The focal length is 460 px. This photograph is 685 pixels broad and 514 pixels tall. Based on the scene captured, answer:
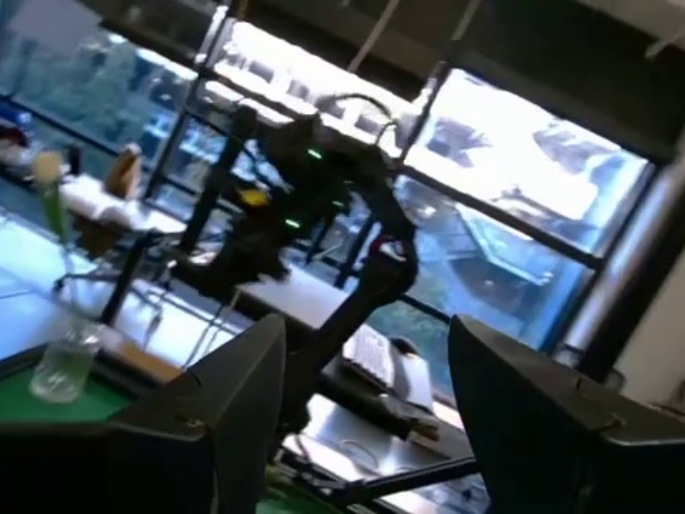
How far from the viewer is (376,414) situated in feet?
3.379

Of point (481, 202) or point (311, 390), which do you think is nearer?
point (311, 390)

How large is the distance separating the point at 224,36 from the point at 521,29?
6.512ft

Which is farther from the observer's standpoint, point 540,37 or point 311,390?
point 540,37

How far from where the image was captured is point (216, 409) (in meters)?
0.064

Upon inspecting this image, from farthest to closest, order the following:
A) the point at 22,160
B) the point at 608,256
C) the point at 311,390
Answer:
the point at 608,256 → the point at 22,160 → the point at 311,390

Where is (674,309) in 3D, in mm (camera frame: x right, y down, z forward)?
(2334, 368, 3357)

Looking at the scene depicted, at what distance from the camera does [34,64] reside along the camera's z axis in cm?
338.5

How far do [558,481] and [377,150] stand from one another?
21.01 inches

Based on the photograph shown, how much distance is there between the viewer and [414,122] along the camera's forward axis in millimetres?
3305

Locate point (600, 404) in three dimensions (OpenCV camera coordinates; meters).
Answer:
(0.036, 0.021, 0.066)

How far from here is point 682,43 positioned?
295.0 cm

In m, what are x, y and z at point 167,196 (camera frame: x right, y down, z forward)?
(-1.394, -0.483, 3.600)

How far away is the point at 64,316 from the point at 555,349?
3331mm

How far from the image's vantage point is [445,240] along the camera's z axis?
3569 millimetres

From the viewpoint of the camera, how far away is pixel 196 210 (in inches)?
45.09

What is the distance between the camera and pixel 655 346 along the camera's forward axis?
3390 millimetres

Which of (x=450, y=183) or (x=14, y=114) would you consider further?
(x=450, y=183)

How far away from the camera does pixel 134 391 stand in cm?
70.8

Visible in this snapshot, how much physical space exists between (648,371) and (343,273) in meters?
2.319

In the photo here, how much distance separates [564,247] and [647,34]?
1.435m

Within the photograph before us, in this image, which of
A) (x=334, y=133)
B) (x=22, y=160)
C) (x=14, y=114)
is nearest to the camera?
(x=334, y=133)

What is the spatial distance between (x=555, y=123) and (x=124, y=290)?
9.794 ft
